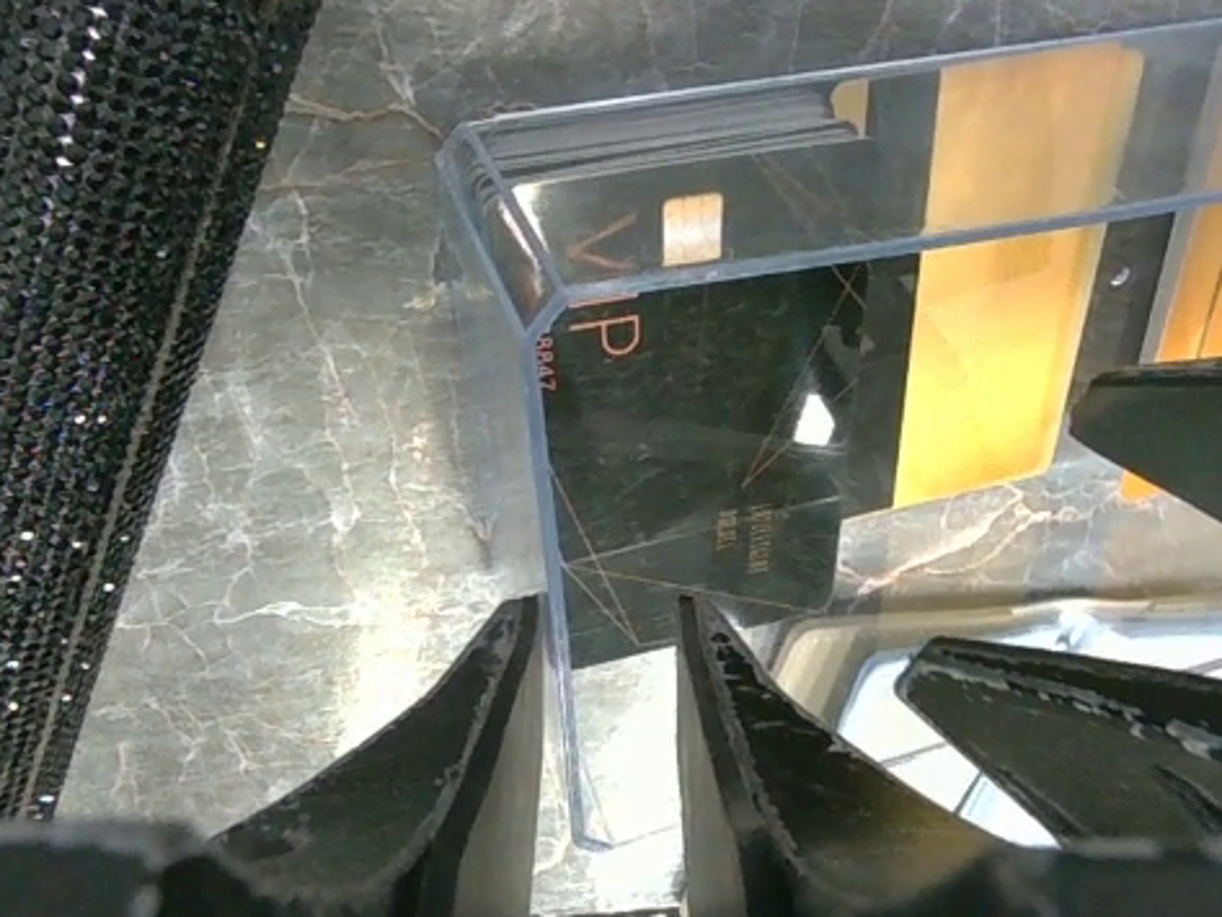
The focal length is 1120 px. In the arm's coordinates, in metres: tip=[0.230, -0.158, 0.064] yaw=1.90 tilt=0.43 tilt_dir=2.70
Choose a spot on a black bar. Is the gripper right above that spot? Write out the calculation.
Black bar: pixel (32, 331)
Where the gripper would land: (559, 522)
Error right in the picture: about -0.060 m
Error up in the picture: about 0.046 m
Picture right, in the arm's axes = (cos(yaw), sin(yaw)) = (cos(1.90), sin(1.90)) = (-0.323, 0.946)
Picture up, in the arm's axes = (-sin(yaw), cos(yaw)) = (-0.946, -0.323)
Move = error right * picture right + error up * picture up = -0.060 * (-0.323, 0.946) + 0.046 * (-0.946, -0.323) = (-0.024, -0.072) m
Target = tip + move = (0.230, -0.158) + (-0.024, -0.072) = (0.206, -0.230) m
Length of the move = sqrt((-0.024)^2 + (-0.072)^2) = 0.076 m
Lined up (within 0.02 m)? 0.076 >= 0.02, so no
